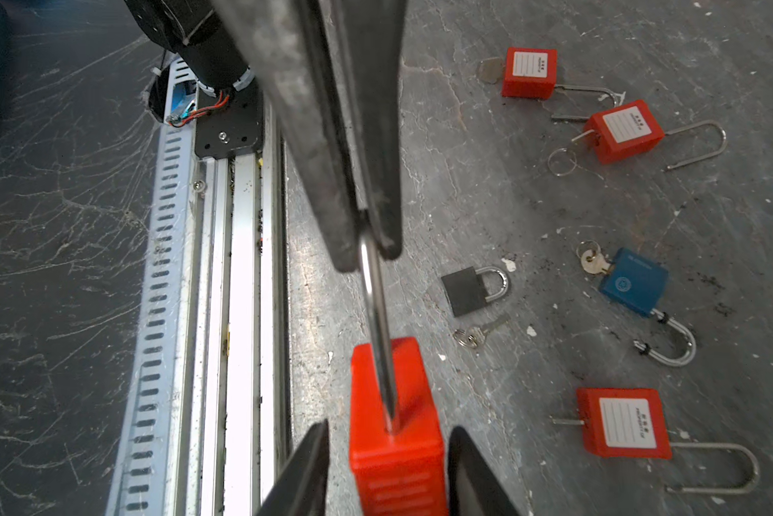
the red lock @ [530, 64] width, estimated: 45 mm.
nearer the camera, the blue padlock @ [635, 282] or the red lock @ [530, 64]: The blue padlock.
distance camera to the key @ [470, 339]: 267 mm.
